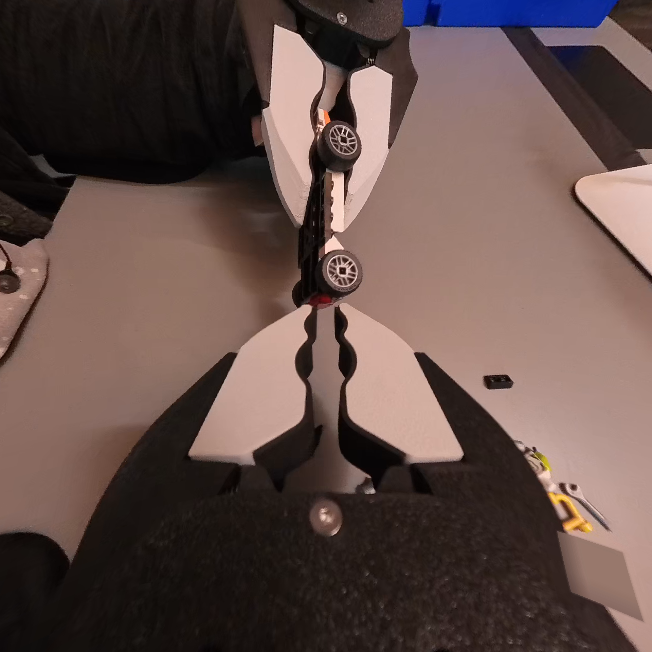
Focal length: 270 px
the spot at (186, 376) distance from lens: 7.5 in
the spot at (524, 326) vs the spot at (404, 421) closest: the spot at (404, 421)
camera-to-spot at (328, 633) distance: 1.5 in
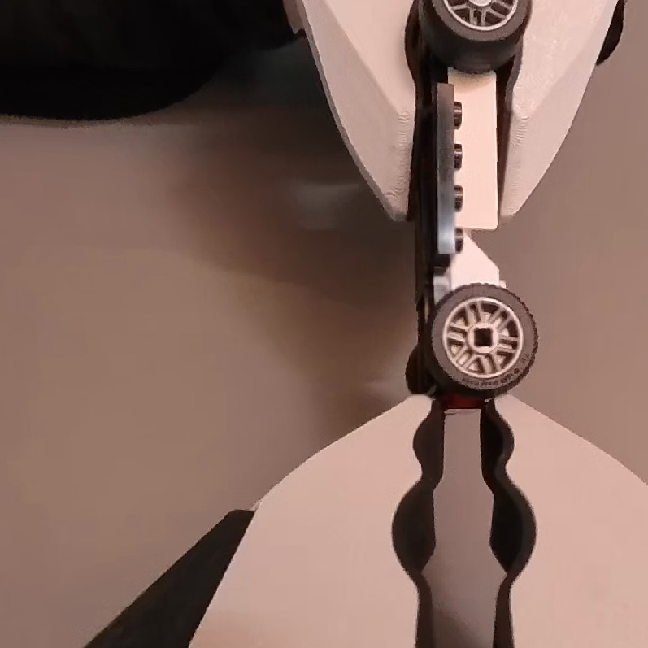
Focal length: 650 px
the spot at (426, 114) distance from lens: 5.6 in
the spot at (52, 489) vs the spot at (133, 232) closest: the spot at (52, 489)
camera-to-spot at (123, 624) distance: 3.1 in
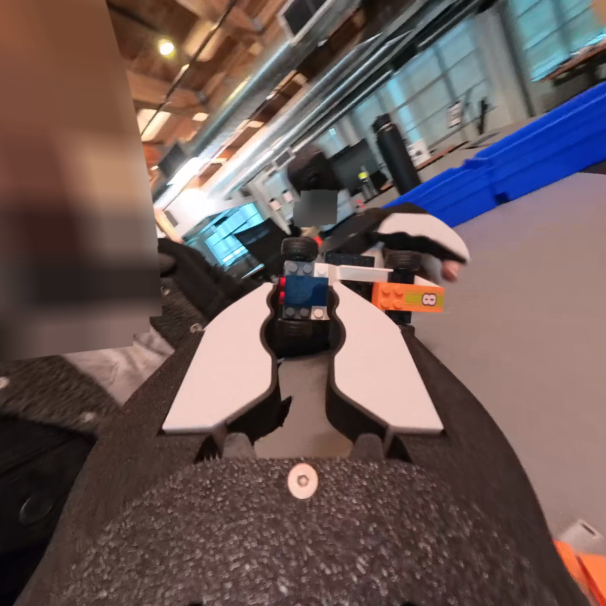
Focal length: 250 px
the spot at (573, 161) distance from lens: 18.5 in
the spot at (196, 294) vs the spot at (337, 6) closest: the spot at (196, 294)
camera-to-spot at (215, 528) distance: 1.7 in
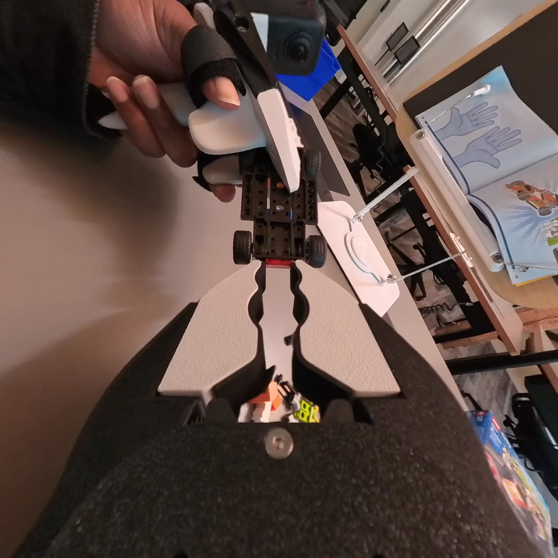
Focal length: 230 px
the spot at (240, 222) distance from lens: 10.9 in
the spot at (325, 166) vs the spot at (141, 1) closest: the spot at (141, 1)
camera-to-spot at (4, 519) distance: 4.2 in
